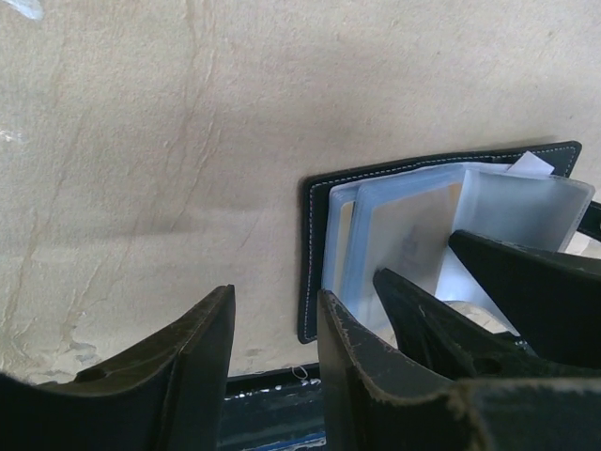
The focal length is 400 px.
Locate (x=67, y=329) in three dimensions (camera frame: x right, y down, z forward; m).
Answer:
(-0.101, 0.045, 0.171)

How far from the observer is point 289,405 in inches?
10.28

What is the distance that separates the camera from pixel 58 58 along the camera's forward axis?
4.74 inches

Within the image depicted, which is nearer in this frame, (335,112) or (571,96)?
(335,112)

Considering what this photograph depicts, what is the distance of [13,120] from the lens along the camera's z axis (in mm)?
124

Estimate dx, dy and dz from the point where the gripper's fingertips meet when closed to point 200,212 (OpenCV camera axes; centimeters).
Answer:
(-3.2, -3.1, 1.8)

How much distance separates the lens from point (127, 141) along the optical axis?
14.0 centimetres

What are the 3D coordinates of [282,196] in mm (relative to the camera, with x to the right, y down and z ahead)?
(-8, -12, 177)

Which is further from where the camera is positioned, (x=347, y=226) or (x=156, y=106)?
(x=347, y=226)

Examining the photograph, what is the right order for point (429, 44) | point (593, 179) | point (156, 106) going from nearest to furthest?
point (156, 106) → point (429, 44) → point (593, 179)

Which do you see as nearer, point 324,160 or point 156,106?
point 156,106

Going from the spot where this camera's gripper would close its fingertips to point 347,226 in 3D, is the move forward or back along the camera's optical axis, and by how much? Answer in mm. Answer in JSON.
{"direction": "forward", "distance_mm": 39}

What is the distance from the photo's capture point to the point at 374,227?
0.188 m

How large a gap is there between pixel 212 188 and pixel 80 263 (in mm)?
60

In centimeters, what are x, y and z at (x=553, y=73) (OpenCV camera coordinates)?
(12.5, -7.5, 19.9)

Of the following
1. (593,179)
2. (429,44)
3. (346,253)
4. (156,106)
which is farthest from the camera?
(593,179)

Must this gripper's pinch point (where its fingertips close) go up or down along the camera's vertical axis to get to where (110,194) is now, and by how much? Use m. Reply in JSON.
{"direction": "up", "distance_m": 0.037}

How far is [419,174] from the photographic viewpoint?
0.190 m

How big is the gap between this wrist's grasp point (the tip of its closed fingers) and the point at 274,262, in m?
0.048

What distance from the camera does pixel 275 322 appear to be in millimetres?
219

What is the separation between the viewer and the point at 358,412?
6.1 centimetres

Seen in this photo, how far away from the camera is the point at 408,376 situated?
0.072 meters

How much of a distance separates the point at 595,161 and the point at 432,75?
15.1 centimetres

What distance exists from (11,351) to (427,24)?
21.8 centimetres

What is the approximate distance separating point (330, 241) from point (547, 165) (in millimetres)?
122

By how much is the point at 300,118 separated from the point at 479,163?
3.94 inches

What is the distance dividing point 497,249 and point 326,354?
123mm
